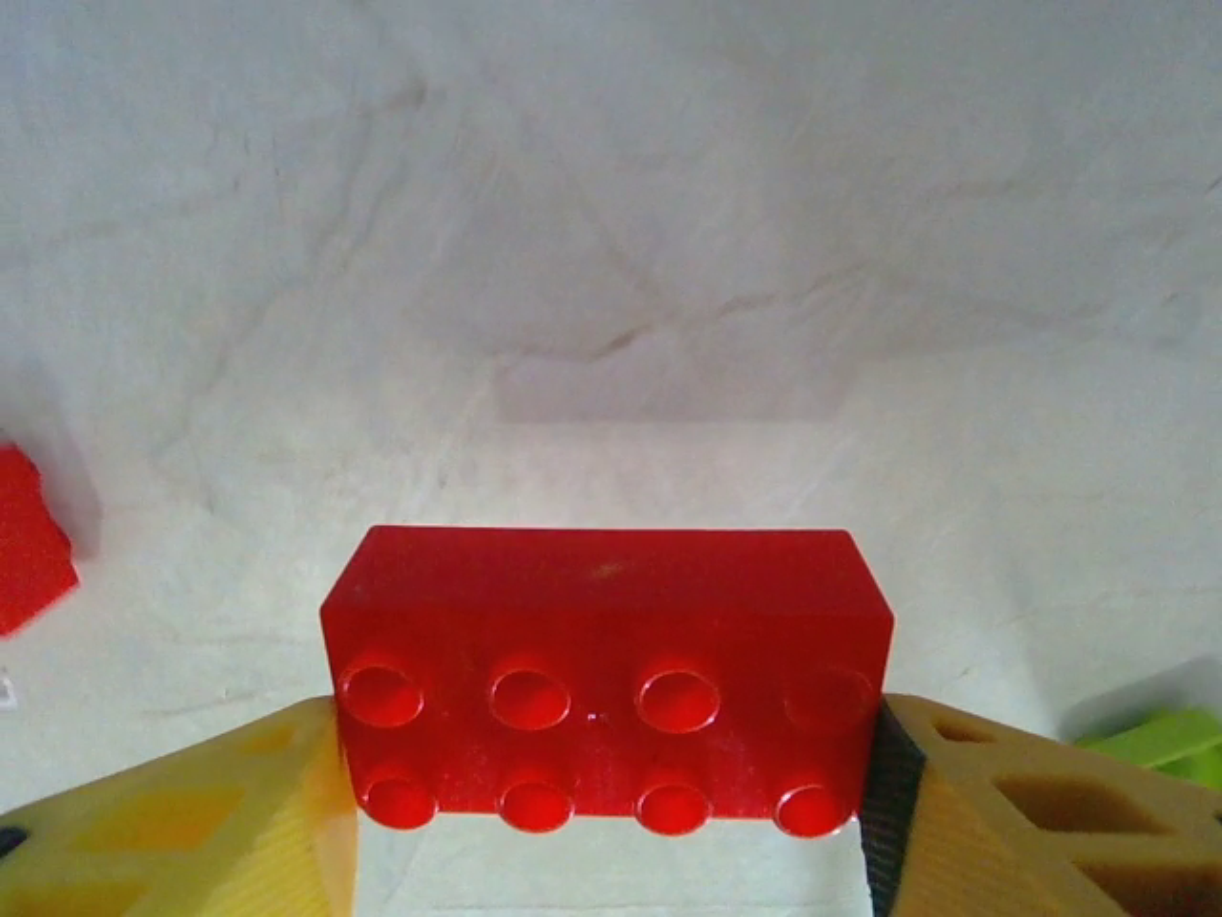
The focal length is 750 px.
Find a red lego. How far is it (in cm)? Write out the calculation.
Position in the image: (676, 679)
Endpoints: (332, 679), (880, 684)
Span in the image = √((880 - 332)² + (684 - 679)²) = 548 px
Actual span ≈ 6.2 cm
Distance from the camera = focal length × actual span / span in the image = 750 × 6.2 / 548 = 8.5 cm
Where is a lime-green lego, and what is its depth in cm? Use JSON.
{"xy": [1173, 744], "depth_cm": 15.7}
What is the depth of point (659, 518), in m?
0.15
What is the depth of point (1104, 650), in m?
0.16
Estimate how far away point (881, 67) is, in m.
0.12
